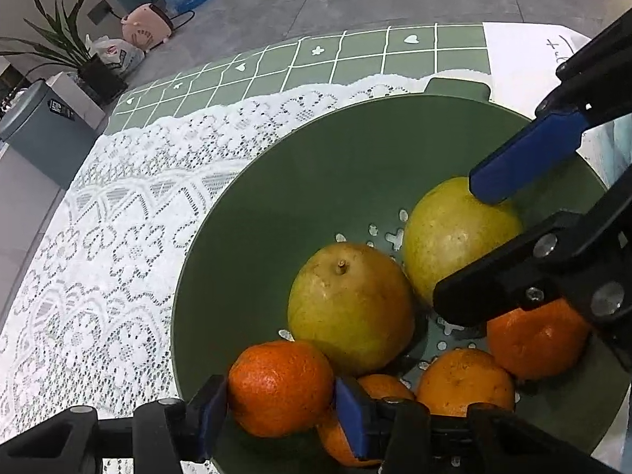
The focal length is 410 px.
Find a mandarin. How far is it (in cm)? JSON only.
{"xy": [279, 387], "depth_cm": 13.7}
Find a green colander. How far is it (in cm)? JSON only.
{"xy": [227, 250], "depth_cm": 19.5}
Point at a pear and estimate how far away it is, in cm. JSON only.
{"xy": [350, 308], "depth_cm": 15.7}
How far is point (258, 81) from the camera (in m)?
0.37
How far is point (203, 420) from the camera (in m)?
0.11
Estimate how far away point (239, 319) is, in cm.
19.2
